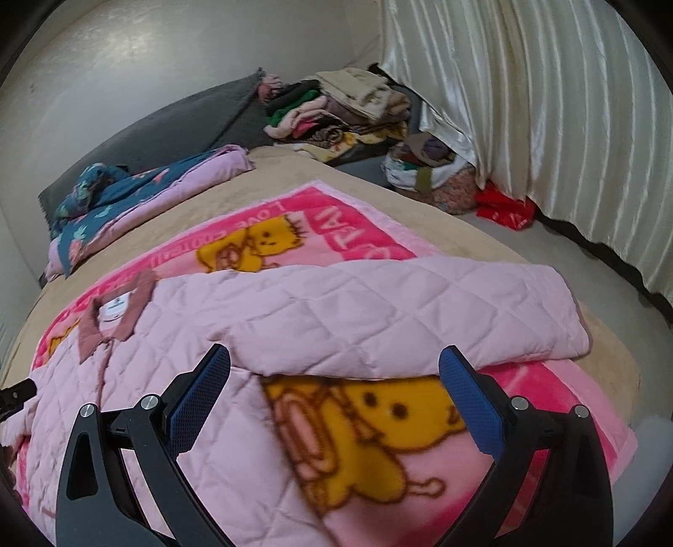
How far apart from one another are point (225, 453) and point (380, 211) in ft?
1.539

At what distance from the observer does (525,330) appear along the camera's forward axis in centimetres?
20.4

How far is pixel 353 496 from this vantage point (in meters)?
0.147

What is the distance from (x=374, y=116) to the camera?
4.212 ft

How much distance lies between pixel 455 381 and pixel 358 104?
1.591 meters

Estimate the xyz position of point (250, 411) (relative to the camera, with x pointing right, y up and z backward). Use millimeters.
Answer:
(-77, -123, -202)

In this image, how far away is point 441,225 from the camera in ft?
1.408

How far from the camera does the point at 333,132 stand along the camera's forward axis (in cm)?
137.6

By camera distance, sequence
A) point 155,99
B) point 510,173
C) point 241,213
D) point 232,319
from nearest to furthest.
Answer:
point 232,319 → point 241,213 → point 510,173 → point 155,99

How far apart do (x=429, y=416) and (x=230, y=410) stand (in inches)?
6.95

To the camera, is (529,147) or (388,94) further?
(388,94)

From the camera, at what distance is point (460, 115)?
1.138 metres

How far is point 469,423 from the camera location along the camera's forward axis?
73mm

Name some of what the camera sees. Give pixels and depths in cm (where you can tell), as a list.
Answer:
- blanket [379, 442]: 17.7 cm
- cream curtain [547, 105]
- bag [429, 177]: 122.8 cm
- jacket [337, 303]: 26.5 cm

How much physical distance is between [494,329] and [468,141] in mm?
1323

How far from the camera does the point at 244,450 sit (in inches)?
6.61

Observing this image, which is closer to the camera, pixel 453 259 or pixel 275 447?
pixel 275 447

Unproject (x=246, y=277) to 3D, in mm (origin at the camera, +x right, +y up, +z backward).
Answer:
(-131, -1, -365)
